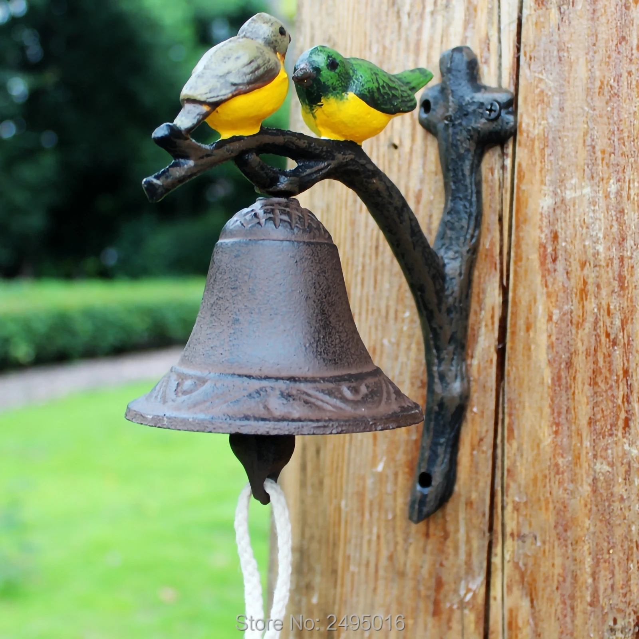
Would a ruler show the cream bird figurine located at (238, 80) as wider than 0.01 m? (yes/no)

yes

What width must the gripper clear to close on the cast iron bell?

That'd be about 0.114 m.

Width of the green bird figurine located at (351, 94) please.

0.031 m

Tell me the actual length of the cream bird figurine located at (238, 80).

0.050 m end to end.

